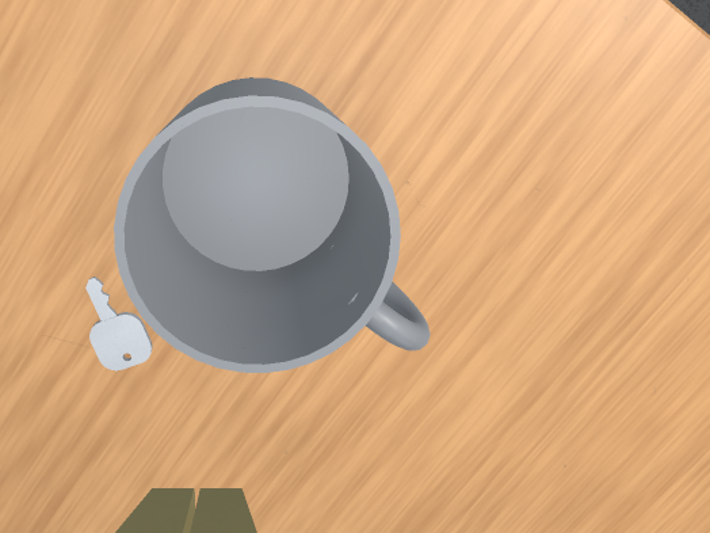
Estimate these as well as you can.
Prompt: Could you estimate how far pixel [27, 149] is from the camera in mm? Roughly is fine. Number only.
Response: 291

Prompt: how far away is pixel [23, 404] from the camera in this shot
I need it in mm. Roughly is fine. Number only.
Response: 324

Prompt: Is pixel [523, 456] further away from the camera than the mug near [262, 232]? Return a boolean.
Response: true

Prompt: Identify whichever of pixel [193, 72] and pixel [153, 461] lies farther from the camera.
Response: pixel [153, 461]

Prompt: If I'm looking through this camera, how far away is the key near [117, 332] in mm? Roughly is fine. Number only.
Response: 317

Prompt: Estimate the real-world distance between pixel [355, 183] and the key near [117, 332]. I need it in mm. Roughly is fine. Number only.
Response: 128

